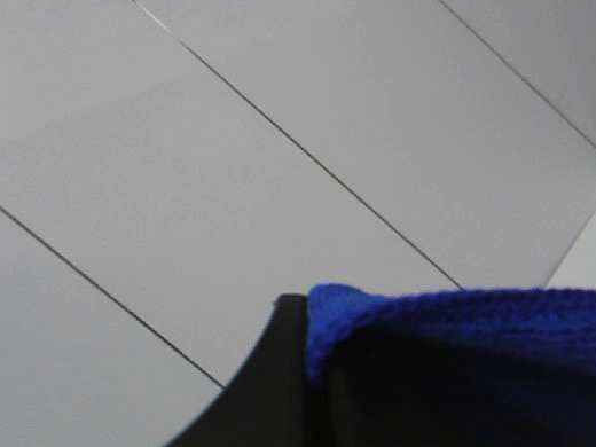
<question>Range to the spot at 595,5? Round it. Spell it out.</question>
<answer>one hundred ten centimetres</answer>
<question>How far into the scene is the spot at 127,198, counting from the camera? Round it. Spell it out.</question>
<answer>ninety-four centimetres</answer>
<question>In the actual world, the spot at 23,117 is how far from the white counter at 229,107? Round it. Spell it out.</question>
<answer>thirty-three centimetres</answer>
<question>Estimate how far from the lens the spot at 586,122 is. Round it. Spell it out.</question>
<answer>one hundred nine centimetres</answer>
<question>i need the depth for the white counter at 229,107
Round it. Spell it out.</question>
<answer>ninety-eight centimetres</answer>
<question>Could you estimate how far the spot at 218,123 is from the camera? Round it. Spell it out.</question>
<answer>ninety-seven centimetres</answer>
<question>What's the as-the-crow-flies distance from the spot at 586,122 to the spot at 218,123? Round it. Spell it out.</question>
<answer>seventy-one centimetres</answer>
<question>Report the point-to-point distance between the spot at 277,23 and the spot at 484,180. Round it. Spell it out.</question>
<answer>forty-eight centimetres</answer>
